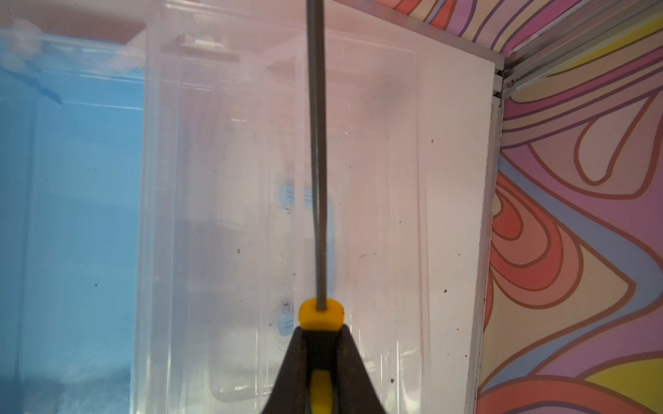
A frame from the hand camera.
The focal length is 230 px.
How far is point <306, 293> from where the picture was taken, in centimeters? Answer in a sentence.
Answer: Seen from the camera, point <306, 293> lies at a depth of 22.8 cm.
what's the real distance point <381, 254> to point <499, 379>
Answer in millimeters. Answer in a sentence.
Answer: The distance of point <381, 254> from point <499, 379> is about 233 mm.
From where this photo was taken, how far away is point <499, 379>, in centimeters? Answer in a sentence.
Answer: Point <499, 379> lies at roughly 29.4 cm from the camera.
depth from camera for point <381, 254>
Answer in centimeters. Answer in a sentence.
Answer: In this image, the depth of point <381, 254> is roughly 24.8 cm.
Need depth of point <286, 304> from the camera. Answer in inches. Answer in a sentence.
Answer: In this image, the depth of point <286, 304> is roughly 8.8 in.
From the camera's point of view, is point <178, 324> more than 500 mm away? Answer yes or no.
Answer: no
